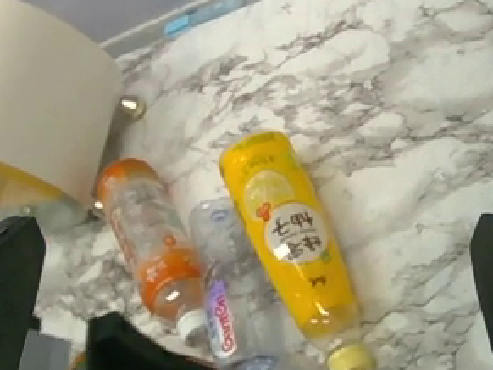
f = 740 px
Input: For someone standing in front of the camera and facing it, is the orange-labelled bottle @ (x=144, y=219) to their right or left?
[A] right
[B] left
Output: A
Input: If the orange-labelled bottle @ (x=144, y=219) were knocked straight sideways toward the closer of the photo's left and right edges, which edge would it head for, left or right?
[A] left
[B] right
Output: A
